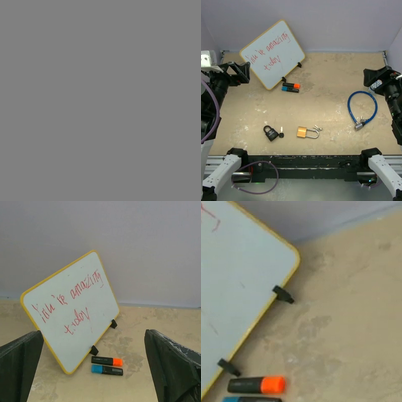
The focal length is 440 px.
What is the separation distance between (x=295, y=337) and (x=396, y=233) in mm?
238

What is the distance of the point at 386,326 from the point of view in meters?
0.635

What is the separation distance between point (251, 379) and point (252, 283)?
0.522 ft

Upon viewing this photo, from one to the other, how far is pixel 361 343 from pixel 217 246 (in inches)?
11.27

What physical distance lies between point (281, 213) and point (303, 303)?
182mm

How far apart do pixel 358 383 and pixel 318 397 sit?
63 millimetres

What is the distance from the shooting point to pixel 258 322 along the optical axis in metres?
0.738

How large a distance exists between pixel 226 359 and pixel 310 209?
12.00 inches

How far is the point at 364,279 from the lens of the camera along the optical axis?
0.704 m

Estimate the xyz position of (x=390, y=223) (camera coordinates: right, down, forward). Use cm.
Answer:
(15.1, -13.1, 73.9)

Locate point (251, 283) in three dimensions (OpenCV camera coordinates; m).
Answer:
(-0.082, -0.030, 0.738)

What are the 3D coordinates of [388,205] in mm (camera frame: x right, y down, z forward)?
(152, -167, 762)

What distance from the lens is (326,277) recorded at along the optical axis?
2.453ft

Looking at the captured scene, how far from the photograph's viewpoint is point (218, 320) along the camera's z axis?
727mm

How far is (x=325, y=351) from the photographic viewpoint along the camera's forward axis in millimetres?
668

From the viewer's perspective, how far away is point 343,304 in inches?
27.49

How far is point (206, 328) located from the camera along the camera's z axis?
0.724m

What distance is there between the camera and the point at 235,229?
73.8 centimetres
